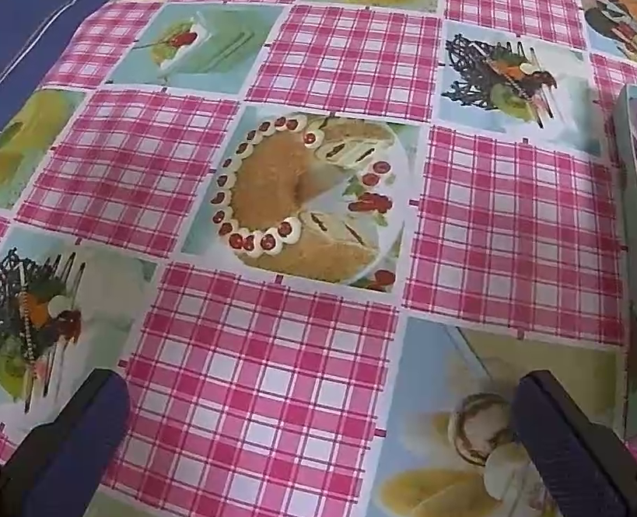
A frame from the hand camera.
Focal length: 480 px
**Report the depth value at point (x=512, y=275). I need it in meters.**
0.231

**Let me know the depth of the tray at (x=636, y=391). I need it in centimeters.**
18.4

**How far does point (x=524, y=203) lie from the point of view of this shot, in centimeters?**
25.1

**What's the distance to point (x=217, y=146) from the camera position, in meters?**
0.283

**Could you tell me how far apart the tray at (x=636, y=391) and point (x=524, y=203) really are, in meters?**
0.121

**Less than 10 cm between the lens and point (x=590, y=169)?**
No

